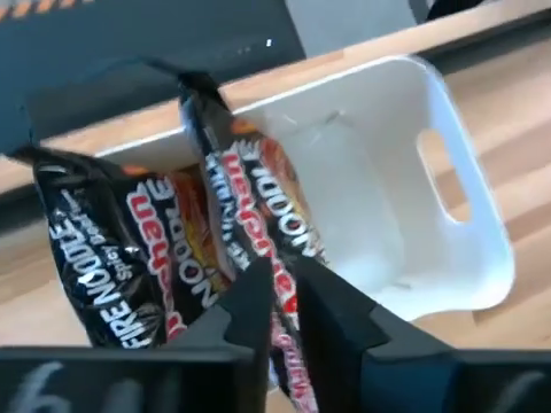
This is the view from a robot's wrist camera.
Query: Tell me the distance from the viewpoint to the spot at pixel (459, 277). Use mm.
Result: 222
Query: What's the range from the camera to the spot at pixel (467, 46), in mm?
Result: 291
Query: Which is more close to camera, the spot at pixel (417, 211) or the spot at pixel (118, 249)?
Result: spot at pixel (118, 249)
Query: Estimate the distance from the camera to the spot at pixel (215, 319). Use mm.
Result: 66
